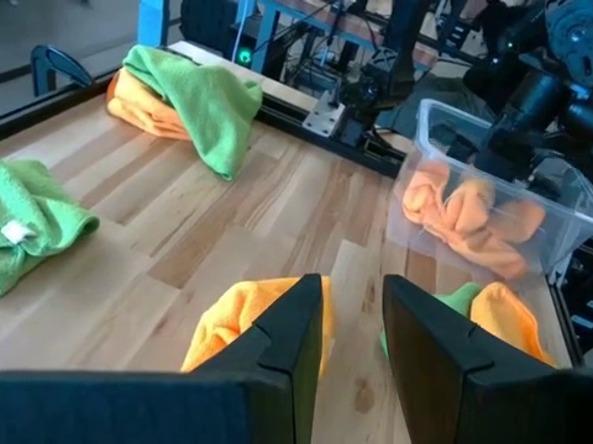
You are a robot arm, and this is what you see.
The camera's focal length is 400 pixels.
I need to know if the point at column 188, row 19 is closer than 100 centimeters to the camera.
no
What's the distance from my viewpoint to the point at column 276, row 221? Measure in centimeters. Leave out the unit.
50.9
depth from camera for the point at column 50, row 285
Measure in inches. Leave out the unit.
14.2
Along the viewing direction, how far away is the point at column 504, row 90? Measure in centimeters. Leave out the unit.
51.3
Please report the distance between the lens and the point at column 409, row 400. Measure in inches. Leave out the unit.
3.2
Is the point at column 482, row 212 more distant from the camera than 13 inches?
yes
